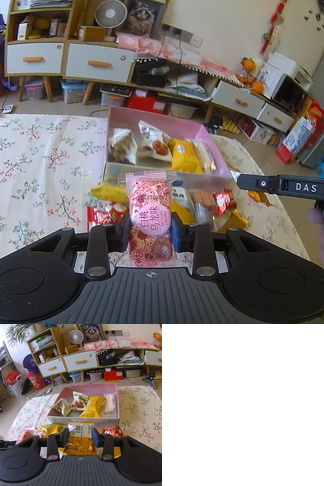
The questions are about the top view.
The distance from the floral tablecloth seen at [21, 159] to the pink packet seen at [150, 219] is 29.7 centimetres.
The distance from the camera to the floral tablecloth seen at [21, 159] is 27.7 centimetres.
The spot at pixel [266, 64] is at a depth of 122.2 centimetres.
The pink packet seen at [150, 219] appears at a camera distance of 12.8 centimetres.
